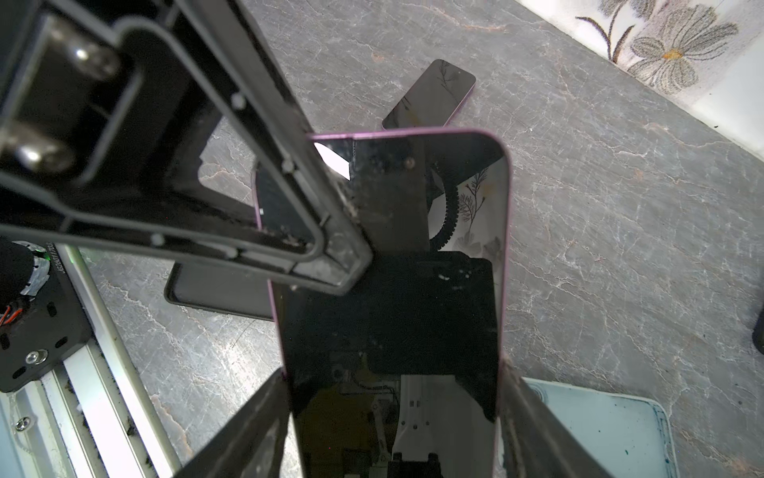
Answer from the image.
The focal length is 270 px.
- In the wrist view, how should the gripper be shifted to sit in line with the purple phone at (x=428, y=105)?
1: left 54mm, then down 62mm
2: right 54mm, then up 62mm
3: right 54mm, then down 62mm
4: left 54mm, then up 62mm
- 2
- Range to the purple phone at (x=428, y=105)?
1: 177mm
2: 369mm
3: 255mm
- 2
